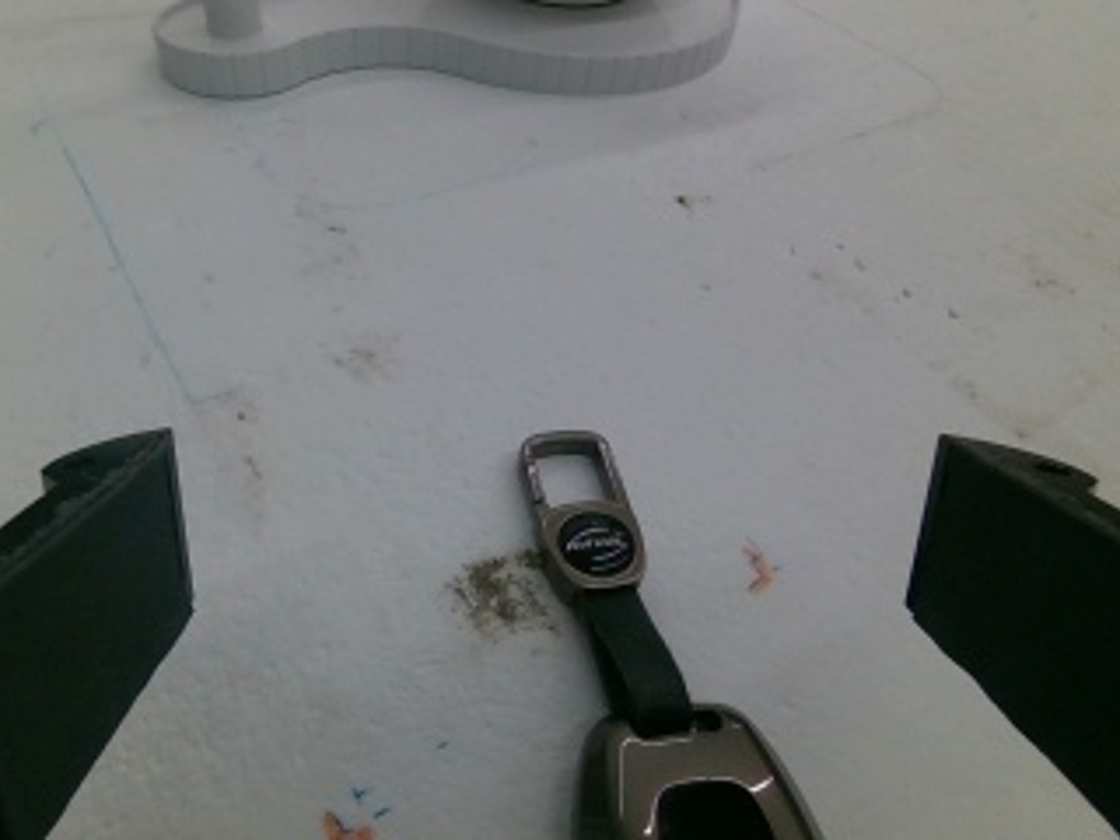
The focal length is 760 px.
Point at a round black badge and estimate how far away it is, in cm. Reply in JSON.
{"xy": [600, 547], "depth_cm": 15.6}
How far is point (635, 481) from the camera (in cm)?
17.8
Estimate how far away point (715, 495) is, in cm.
17.6
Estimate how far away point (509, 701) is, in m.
0.14
